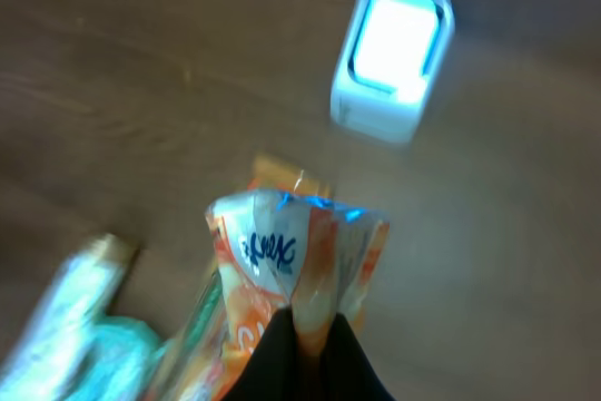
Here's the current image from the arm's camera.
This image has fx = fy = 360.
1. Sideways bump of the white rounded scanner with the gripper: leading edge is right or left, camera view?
Right.
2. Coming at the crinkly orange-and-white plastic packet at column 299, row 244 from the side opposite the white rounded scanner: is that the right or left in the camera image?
Left.
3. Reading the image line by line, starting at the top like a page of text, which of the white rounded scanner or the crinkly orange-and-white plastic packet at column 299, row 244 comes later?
The crinkly orange-and-white plastic packet.
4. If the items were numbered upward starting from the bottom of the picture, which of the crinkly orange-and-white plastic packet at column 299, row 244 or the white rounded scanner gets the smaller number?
The crinkly orange-and-white plastic packet.
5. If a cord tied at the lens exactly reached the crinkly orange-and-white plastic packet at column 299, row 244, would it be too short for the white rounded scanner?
Yes.
